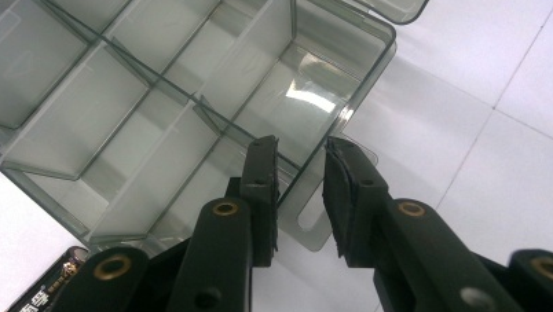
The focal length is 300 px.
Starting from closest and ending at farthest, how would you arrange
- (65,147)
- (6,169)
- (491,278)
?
1. (491,278)
2. (6,169)
3. (65,147)

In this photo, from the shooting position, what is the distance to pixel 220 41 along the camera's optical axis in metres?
0.162

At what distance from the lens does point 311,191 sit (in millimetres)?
139

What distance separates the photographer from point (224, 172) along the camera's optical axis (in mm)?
145

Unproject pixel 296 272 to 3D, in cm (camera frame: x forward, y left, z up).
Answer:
(13.3, -0.9, -5.2)

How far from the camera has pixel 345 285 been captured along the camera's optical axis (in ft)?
0.429

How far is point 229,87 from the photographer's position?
0.129 metres

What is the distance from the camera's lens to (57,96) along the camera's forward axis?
0.116 meters

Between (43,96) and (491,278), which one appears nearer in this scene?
(491,278)

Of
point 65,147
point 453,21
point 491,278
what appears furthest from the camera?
point 453,21

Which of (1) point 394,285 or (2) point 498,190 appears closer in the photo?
(1) point 394,285

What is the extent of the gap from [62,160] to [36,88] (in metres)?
0.052

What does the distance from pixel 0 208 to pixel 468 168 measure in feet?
0.756

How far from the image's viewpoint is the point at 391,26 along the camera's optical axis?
108 millimetres

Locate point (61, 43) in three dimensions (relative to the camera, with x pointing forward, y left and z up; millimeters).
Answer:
(153, 111, 58)

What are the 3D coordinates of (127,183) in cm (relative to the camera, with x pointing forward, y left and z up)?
(10.5, 5.3, -1.0)

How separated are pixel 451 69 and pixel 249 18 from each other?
10.9 centimetres

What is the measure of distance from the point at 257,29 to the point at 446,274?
106mm

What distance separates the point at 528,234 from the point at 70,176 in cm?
21.3

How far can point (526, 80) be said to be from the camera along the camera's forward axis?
0.145 metres

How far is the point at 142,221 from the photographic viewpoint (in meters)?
0.130

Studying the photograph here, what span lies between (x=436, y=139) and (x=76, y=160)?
0.173 meters
